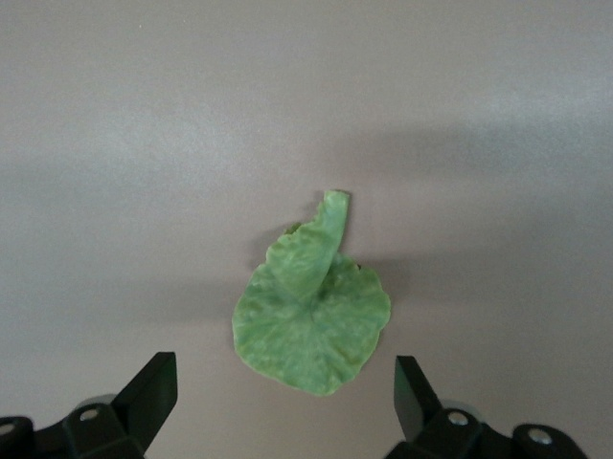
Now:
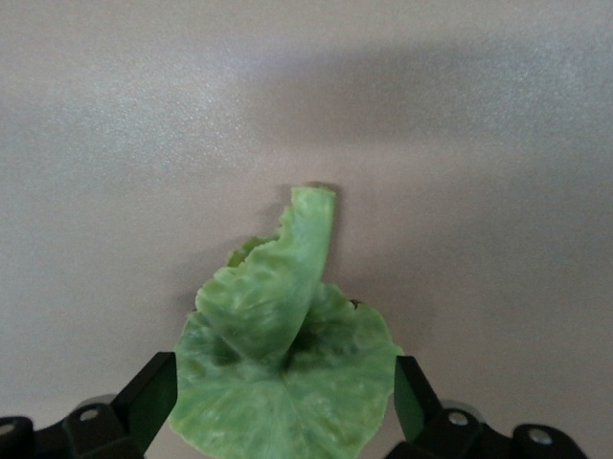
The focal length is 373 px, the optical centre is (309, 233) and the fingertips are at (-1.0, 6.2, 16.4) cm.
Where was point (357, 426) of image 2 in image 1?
[359, 352]
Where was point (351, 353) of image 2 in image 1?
[356, 299]
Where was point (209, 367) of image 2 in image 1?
[264, 307]
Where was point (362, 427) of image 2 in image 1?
[362, 352]
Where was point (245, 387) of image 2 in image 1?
[286, 324]
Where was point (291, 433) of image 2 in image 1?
[315, 356]
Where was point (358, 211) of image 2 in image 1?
[363, 208]
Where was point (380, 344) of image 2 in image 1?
[375, 293]
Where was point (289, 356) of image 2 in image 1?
[316, 301]
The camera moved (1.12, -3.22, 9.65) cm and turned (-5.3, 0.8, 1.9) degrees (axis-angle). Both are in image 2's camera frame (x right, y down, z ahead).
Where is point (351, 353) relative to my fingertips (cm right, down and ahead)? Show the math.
Match in image 1: (356, 299)
Lens distortion: small
Without the rotation = (356, 299) rotated by (5.3, -0.8, -1.9) degrees = (352, 262)
Parallax in y = 262 - 353 = -91 px
Pixels from centre = 262 - 233 = 29 px
Depth = (focal length * move down - pixels from centre * move ahead) / parallax = (373 * (-3.22) - 29 * 9.65) / (-91) = (-1201.06 - 279.85) / (-91) = -1480.91 / (-91) = 16.3 cm
Right of the camera = (x - centre x) * depth / focal length = (351 - 309) * 16.3 / 373 = 1.8 cm
Down from the camera = (y - centre y) * depth / focal length = (353 - 233) * 16.3 / 373 = 5.2 cm
From the fingertips = (right, down, depth) - fingertips = (1.8, 5.2, 16.3) - (-1.0, 6.2, 16.4) = (2.8, -1.0, -0.1) cm
Would closing now pinch that exact spot? maybe
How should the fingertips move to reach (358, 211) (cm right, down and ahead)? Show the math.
Match in image 1: (363, 208)
Lens distortion: small
Without the rotation = (363, 208) rotated by (5.3, -0.8, -1.9) degrees = (357, 171)
Parallax in y = 171 - 211 = -40 px
Pixels from centre = 171 - 233 = -62 px
Depth = (focal length * move down - pixels from centre * move ahead) / parallax = (373 * (-3.22) - (-62) * 9.65) / (-40) = (-1201.06 - (-598.3)) / (-40) = -602.76 / (-40) = 15.1 cm
Right of the camera = (x - centre x) * depth / focal length = (358 - 309) * 15.1 / 373 = 2.0 cm
Down from the camera = (y - centre y) * depth / focal length = (211 - 233) * 15.1 / 373 = -0.9 cm
From the fingertips = (right, down, depth) - fingertips = (2.0, -0.9, 15.1) - (-1.0, 6.2, 16.4) = (3.0, -7.1, -1.3) cm
Would closing now pinch that exact spot? no
